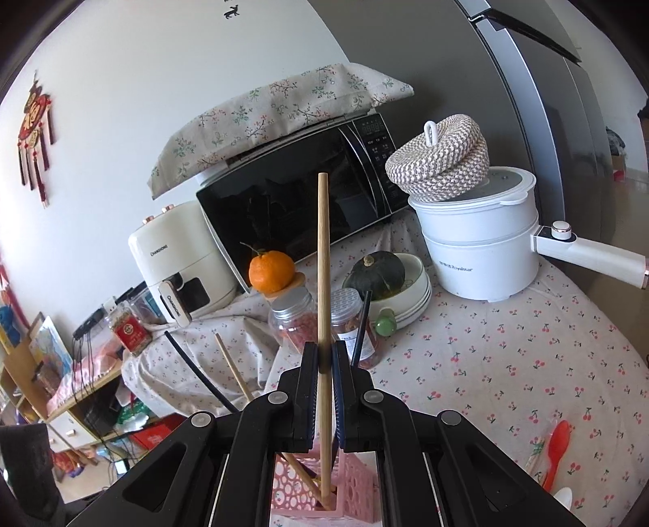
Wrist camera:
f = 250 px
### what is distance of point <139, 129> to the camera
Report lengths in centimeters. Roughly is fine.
roughly 56 centimeters

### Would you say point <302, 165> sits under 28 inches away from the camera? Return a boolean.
true

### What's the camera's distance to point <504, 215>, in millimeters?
roughly 260 millimeters

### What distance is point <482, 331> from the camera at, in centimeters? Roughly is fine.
roughly 32 centimeters

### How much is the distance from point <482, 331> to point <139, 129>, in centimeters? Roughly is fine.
roughly 111 centimeters

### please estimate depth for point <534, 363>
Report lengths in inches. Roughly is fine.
roughly 9 inches

